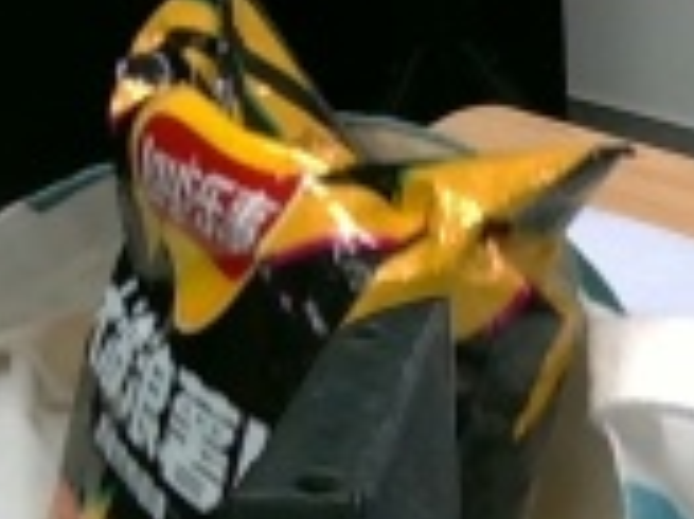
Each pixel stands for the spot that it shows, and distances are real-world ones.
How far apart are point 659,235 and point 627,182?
7.4cm

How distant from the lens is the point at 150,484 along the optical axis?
0.739 ft

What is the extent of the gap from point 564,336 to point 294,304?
0.049 meters

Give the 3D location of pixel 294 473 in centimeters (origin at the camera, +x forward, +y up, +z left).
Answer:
(7.4, -1.4, 0.3)

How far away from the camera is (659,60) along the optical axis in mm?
1712

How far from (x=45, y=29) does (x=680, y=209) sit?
0.998 meters

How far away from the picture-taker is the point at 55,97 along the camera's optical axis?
1422 mm

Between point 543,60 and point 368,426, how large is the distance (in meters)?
1.517

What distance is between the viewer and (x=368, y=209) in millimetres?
203

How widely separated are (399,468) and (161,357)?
15.3 centimetres

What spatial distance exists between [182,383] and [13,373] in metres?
0.173

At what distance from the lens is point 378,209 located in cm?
20.3

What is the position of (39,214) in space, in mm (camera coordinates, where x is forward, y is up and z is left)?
(360, 13, 85)

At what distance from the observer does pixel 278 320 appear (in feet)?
0.677

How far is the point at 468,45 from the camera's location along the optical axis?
63.40 inches

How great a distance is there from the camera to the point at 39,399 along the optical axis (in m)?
0.378

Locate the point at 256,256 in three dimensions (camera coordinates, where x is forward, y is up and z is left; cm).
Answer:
(21.1, 0.0, 1.4)

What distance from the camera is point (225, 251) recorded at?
21.7cm
